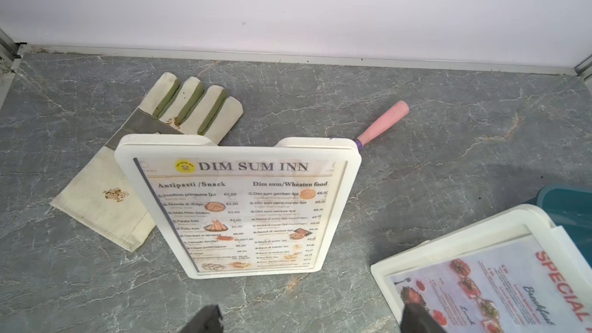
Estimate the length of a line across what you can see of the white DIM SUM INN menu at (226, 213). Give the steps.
Actual size ~ 14.6 cm
Edges: (165, 215), (330, 210)
Size in the image = sqrt((330 - 165)**2 + (215 - 210)**2) = 165 px
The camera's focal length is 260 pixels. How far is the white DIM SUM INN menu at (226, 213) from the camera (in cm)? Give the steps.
Depth = focal length * actual size / size in the image = 260 * 14.6 / 165 = 23.0 cm
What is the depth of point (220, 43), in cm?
47.1
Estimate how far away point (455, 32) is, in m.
0.50
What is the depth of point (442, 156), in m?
0.46
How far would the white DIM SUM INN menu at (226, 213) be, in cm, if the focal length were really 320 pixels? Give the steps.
Depth = focal length * actual size / size in the image = 320 * 14.6 / 165 = 28.3 cm
